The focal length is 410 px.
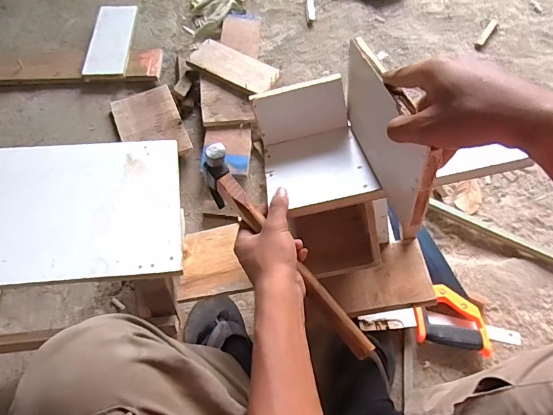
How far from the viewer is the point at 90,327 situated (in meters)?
0.298

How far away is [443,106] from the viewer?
307 millimetres

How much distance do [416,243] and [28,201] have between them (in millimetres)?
611

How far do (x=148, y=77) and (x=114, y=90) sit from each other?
9.1 cm

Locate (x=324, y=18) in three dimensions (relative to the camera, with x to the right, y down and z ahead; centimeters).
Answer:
(14.1, -55.9, 120.4)

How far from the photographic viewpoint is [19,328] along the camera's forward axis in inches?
28.65

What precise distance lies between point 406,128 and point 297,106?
22.5 centimetres

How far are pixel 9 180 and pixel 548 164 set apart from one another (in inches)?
25.64

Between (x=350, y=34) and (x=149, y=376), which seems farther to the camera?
(x=350, y=34)

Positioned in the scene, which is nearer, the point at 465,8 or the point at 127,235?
the point at 127,235

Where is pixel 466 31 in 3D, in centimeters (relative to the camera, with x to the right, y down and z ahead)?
(54.1, -50.4, 117.8)

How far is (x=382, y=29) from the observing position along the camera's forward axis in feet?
3.884

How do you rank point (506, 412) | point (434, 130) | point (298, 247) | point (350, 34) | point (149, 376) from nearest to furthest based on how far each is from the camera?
point (149, 376) → point (434, 130) → point (298, 247) → point (506, 412) → point (350, 34)

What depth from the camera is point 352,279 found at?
68.5 cm

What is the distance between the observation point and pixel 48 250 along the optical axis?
538 mm

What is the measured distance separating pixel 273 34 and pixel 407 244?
0.753m

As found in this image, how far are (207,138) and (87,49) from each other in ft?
1.419

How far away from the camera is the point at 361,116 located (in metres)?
0.508

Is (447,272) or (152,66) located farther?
(152,66)

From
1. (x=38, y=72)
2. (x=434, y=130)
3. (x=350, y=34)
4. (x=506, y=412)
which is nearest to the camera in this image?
(x=434, y=130)

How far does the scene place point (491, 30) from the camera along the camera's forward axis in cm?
116.6

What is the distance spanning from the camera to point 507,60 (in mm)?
1119

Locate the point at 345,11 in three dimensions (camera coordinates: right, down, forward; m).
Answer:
(0.204, -0.585, 1.217)
